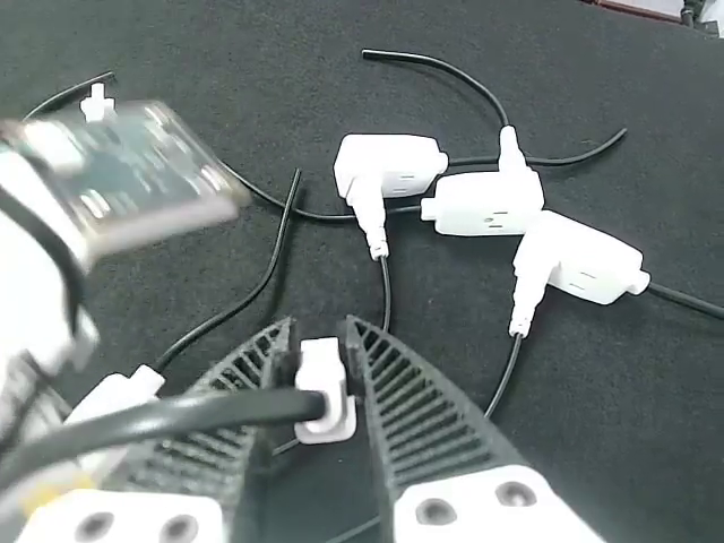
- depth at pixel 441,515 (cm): 7.7
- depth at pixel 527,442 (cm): 20.7
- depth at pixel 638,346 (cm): 23.1
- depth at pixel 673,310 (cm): 24.1
